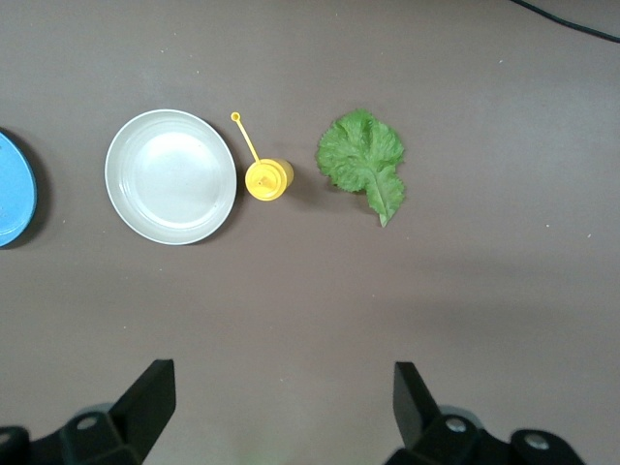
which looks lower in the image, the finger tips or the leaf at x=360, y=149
the finger tips
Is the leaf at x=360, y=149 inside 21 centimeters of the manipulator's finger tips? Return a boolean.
false
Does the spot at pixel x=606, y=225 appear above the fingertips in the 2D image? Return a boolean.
true
